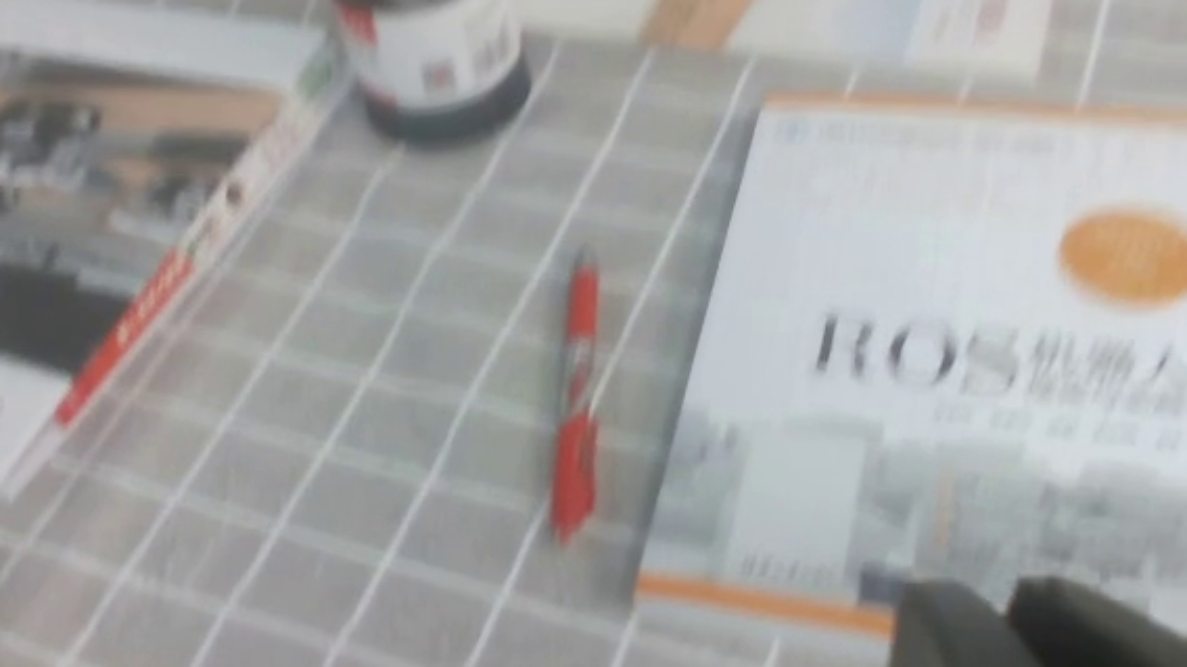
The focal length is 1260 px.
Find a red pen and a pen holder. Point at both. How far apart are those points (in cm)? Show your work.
Red pen: pixel (577, 402), depth ~ 48.9 cm
Pen holder: pixel (429, 34), depth ~ 54.3 cm
Gap in the image plane ~ 17.1 cm
Depth gap = 54.3 - 48.9 = 5.4 cm
Total distance = sqrt(gap in the image plane**2 + depth gap**2) = sqrt(17.1**2 + 5.4**2) = 17.9 cm
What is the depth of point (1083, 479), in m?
0.423
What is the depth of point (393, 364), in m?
0.520
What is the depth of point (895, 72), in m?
0.564
